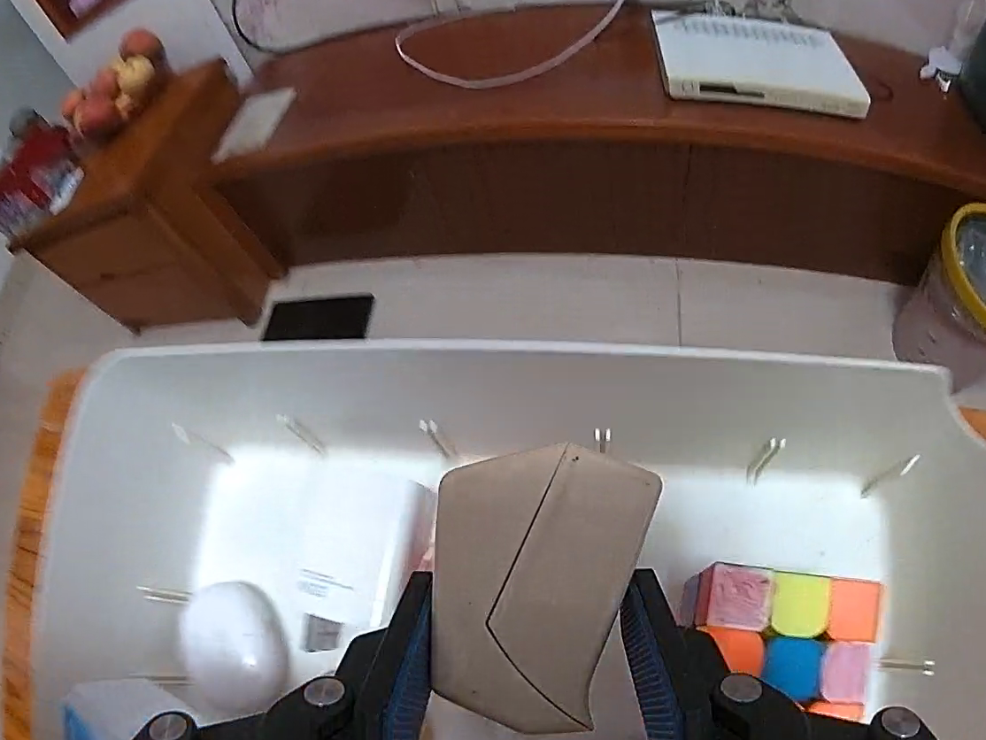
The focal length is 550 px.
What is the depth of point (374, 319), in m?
1.017
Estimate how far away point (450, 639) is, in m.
0.104
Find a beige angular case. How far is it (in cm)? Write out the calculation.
Location: (538, 583)
Opposite edges: (483, 717), (563, 444)
Span in the image = sqrt((563 - 483)**2 + (717 - 444)**2) = 284 px
True span ~ 5.9 cm
Depth = focal length * true span / span in the image = 550 * 5.9 / 284 = 11.4 cm
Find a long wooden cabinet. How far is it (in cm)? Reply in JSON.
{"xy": [571, 111], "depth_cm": 66.2}
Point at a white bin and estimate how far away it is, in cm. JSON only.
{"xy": [102, 457], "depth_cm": 15.7}
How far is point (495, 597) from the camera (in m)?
0.106
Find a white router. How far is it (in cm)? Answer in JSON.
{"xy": [757, 59], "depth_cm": 61.6}
